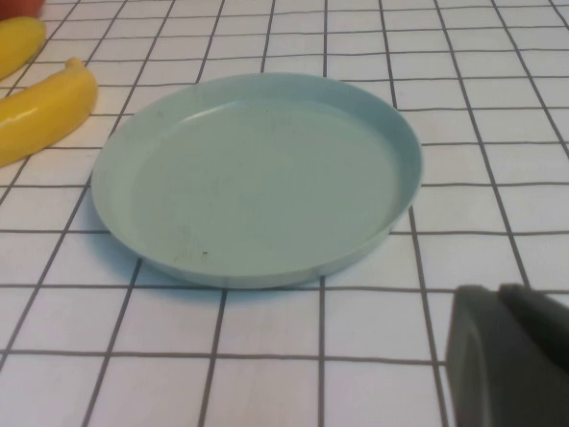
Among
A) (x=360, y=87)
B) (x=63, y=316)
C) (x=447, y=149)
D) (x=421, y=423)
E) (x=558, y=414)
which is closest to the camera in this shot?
(x=558, y=414)

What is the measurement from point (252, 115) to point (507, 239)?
196mm

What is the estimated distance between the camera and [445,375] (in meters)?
0.262

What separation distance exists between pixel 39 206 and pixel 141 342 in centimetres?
13.5

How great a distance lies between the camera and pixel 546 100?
426 mm

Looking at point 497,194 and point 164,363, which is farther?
point 497,194

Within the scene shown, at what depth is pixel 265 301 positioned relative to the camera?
0.301 m

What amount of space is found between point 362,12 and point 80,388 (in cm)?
43.0

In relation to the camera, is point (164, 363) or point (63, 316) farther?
point (63, 316)

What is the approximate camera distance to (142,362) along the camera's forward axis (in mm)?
277

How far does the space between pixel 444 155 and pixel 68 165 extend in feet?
0.825

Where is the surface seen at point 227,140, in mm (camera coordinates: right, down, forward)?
(-39, -50, 402)

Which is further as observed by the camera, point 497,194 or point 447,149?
point 447,149

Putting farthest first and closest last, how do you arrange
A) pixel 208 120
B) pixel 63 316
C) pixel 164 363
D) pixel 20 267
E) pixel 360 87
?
pixel 360 87 → pixel 208 120 → pixel 20 267 → pixel 63 316 → pixel 164 363

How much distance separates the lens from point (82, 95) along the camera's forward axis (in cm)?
42.6

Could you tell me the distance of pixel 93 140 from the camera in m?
0.418

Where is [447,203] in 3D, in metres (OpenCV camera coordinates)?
(0.097, -0.006, 0.350)

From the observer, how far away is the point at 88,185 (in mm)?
380

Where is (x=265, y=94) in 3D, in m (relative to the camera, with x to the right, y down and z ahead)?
(-0.014, -0.088, 0.434)

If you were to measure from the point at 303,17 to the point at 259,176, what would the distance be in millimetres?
248

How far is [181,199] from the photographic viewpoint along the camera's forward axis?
0.359 meters

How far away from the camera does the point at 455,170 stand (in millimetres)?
373

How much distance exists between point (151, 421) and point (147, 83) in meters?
0.303
